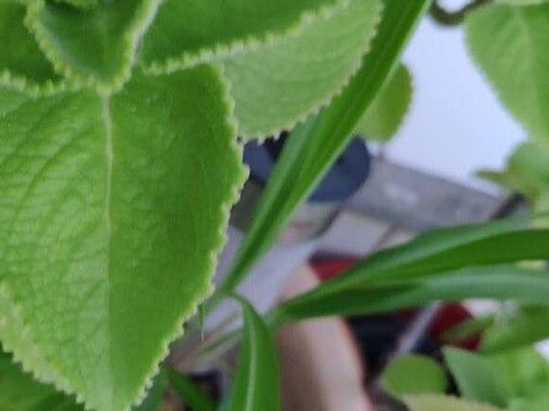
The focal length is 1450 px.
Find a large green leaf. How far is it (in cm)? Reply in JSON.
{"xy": [90, 223], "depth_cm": 33.3}
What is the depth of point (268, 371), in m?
0.420
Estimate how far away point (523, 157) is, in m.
0.554
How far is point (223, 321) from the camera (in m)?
0.533
